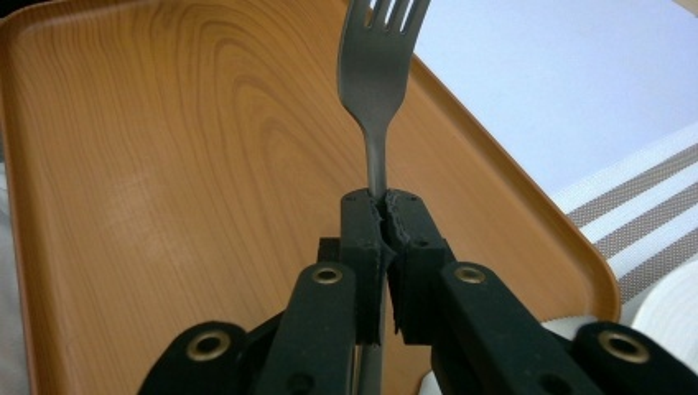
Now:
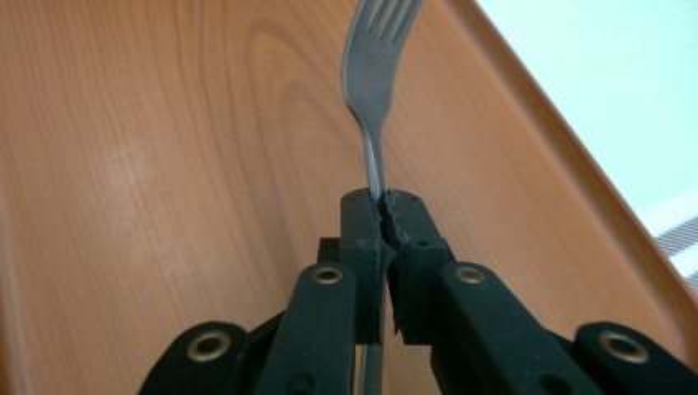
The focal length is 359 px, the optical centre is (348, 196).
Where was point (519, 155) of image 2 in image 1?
[451, 159]
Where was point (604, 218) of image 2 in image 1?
[521, 200]
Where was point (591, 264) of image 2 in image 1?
[513, 235]
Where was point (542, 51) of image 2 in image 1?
[467, 82]
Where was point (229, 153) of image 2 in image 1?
[222, 173]
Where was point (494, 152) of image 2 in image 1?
[431, 158]
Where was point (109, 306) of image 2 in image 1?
[132, 290]
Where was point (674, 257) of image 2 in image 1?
[582, 228]
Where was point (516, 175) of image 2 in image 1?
[449, 174]
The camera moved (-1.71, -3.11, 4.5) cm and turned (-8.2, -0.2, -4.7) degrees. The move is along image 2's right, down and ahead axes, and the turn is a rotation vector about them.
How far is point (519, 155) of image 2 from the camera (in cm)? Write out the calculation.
In image 1: (451, 159)
Lens distortion: small
Corrected for the turn = (451, 159) rotated by (8.2, 0.2, 4.7) degrees = (460, 115)
Parallax in x = 460 - 519 = -59 px
Pixels from centre = 460 - 348 = 112 px
Depth = (focal length * move right - pixels from centre * move ahead) / parallax = (359 * (-1.71) - 112 * 4.5) / (-59) = (-613.89 - 504) / (-59) = -1117.89 / (-59) = 18.9 cm
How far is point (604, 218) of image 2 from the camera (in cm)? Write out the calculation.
In image 1: (521, 200)
Lens distortion: small
Corrected for the turn = (521, 200) rotated by (8.2, 0.2, 4.7) degrees = (525, 163)
Parallax in x = 525 - 604 = -79 px
Pixels from centre = 525 - 348 = 177 px
Depth = (focal length * move right - pixels from centre * move ahead) / parallax = (359 * (-1.71) - 177 * 4.5) / (-79) = (-613.89 - 796.5) / (-79) = -1410.39 / (-79) = 17.9 cm
